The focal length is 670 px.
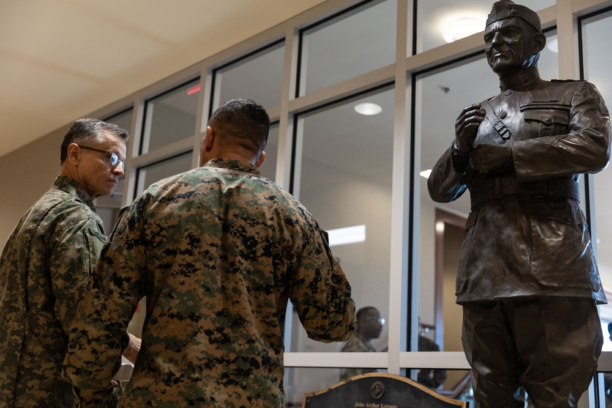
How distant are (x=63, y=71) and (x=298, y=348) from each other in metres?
3.36

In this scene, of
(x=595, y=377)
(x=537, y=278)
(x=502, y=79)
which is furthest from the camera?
(x=595, y=377)

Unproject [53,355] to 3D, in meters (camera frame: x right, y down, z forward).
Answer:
(-0.71, 0.43, 1.89)

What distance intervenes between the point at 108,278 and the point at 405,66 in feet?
9.84

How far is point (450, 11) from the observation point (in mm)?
4160

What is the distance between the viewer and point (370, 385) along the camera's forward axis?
340 centimetres

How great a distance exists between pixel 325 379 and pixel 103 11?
10.2 ft

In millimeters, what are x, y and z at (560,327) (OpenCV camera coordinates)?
(811, 394, 2131)

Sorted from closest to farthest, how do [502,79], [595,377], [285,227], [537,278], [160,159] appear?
1. [285,227]
2. [537,278]
3. [502,79]
4. [595,377]
5. [160,159]

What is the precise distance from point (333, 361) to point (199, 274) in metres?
2.69

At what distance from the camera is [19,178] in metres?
7.49

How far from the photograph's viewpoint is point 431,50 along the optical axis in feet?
13.1

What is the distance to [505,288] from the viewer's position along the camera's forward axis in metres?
2.19

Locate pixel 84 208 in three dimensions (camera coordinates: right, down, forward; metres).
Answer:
(-0.67, 0.01, 2.03)

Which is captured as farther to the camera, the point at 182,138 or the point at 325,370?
the point at 182,138

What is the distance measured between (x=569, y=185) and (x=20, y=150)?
6996mm

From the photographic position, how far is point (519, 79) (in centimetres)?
246

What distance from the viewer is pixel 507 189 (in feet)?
7.53

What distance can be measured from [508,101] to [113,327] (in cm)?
165

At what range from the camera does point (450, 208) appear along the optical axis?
13.2 ft

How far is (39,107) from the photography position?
674 cm

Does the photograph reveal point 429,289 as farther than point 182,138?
No
